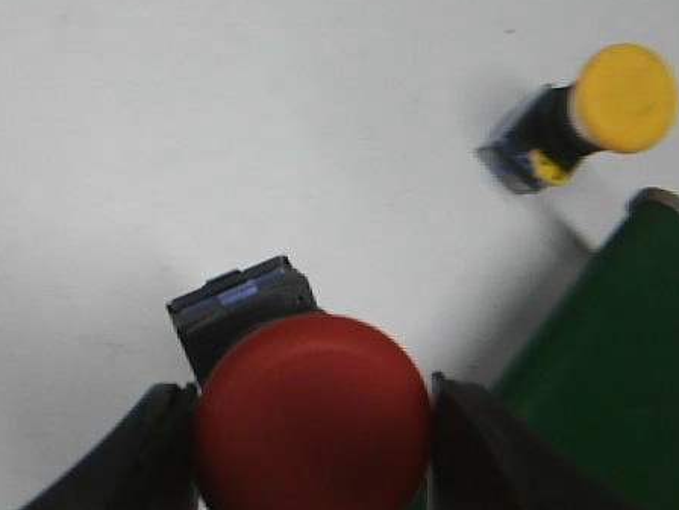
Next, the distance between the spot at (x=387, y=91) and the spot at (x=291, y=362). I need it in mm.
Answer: 224
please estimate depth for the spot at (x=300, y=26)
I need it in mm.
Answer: 308
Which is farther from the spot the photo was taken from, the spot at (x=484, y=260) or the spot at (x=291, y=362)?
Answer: spot at (x=484, y=260)
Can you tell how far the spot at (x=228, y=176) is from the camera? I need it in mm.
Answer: 294
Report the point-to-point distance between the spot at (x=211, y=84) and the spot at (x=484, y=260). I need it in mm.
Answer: 135
